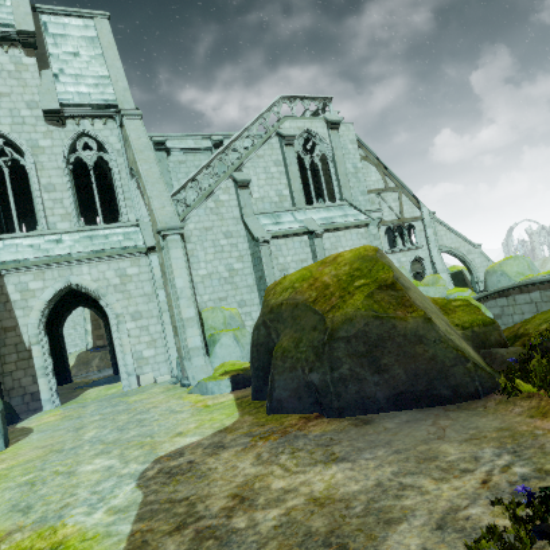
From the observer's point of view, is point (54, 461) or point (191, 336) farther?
point (191, 336)

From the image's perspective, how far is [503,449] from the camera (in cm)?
502

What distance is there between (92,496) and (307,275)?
6641 millimetres

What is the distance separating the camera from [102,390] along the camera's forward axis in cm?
2050

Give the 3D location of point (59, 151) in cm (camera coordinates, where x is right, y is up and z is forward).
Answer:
(-924, 534, 1960)

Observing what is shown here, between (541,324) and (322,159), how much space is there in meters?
20.4

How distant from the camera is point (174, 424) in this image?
1025 cm

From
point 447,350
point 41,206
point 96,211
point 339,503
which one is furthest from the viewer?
point 96,211

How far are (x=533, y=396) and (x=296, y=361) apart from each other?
14.5ft

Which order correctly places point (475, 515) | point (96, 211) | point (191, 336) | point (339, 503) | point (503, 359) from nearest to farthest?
point (475, 515) < point (339, 503) < point (503, 359) < point (191, 336) < point (96, 211)

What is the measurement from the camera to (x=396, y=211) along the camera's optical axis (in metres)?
31.0

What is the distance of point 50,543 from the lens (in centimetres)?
553

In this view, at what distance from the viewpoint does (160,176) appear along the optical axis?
57.6 ft

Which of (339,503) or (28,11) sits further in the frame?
(28,11)

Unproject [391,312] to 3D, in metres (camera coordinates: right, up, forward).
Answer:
(2.38, -0.76, 8.49)

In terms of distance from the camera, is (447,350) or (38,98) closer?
(447,350)

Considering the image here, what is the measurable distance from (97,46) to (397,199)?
67.8 feet

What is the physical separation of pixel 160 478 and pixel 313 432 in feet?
8.42

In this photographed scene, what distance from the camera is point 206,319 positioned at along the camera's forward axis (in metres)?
17.8

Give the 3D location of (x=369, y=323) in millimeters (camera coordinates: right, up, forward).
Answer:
(1884, -963, 8358)

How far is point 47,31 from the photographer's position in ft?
71.6

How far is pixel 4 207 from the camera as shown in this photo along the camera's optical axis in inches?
1097

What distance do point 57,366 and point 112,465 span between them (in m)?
22.3
